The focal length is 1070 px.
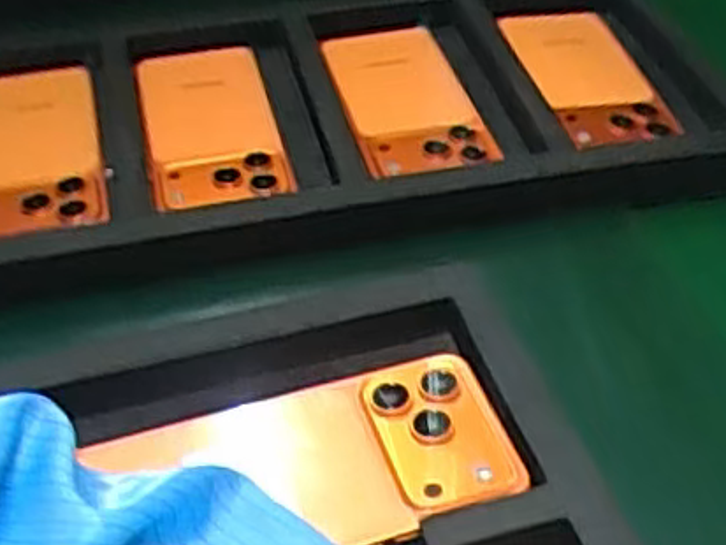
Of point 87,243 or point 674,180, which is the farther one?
point 674,180

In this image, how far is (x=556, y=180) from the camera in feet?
1.868

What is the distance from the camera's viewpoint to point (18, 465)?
0.284m

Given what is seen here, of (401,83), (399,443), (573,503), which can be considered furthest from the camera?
(401,83)

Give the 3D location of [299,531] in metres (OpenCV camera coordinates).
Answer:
(-0.018, 0.073, 0.303)

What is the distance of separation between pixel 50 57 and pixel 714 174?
0.407m

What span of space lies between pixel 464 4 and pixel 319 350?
0.350m

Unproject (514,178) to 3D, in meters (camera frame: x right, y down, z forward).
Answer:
(0.080, -0.050, 0.564)

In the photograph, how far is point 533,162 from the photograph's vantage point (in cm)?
57.0

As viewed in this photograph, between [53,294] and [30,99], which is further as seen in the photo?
[30,99]

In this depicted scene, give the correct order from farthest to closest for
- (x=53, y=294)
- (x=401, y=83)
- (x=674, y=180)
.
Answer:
1. (x=401, y=83)
2. (x=674, y=180)
3. (x=53, y=294)

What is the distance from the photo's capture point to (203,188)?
1.906 ft

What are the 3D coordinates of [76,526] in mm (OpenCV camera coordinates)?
(-70, 62, 261)

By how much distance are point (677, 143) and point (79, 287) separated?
0.330m

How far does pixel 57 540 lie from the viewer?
0.851ft

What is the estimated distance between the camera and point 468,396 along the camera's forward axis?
419 mm

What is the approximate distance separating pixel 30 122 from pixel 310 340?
0.265 metres

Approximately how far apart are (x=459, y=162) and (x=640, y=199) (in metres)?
0.102

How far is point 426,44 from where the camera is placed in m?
0.671

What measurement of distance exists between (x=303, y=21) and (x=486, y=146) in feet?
0.515

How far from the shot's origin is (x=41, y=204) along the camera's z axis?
553 millimetres

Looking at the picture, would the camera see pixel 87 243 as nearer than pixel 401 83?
Yes

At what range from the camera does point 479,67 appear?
63.8 cm
